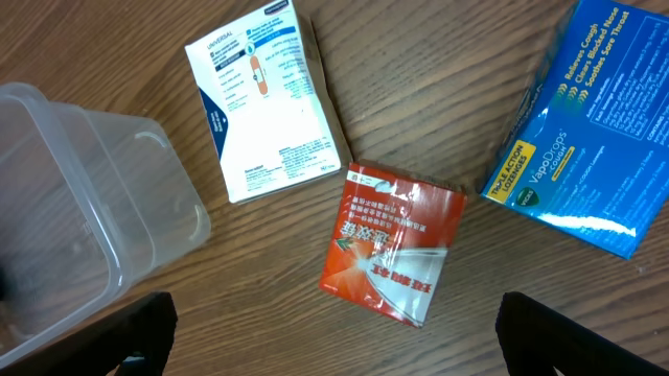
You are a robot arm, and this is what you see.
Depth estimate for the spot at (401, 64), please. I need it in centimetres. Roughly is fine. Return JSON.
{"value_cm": 22}
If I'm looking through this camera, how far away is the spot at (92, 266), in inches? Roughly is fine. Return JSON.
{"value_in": 13}
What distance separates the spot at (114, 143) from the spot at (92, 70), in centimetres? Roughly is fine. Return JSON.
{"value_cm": 13}
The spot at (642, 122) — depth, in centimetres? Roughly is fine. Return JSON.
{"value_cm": 16}
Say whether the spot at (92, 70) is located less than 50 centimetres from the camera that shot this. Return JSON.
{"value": true}
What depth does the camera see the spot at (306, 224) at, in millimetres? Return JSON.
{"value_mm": 253}
